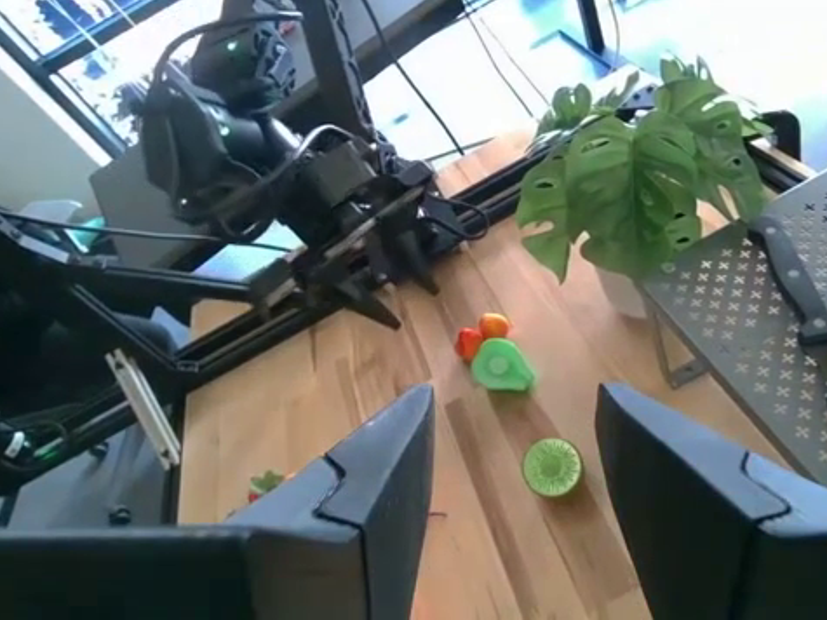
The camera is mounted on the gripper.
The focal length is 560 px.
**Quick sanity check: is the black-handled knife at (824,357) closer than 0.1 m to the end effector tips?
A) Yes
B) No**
B

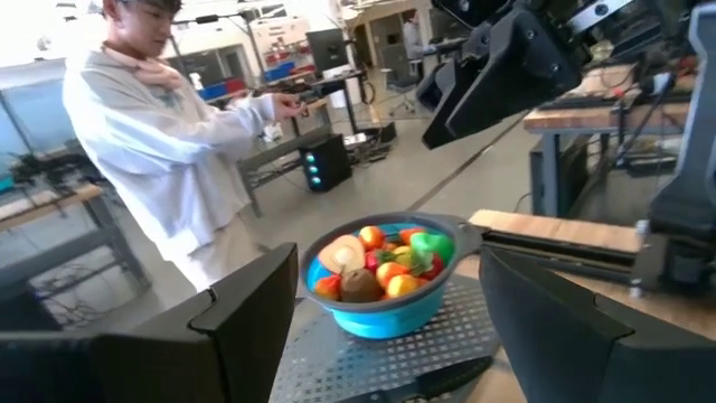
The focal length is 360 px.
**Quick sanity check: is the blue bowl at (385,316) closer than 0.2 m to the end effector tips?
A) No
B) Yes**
A

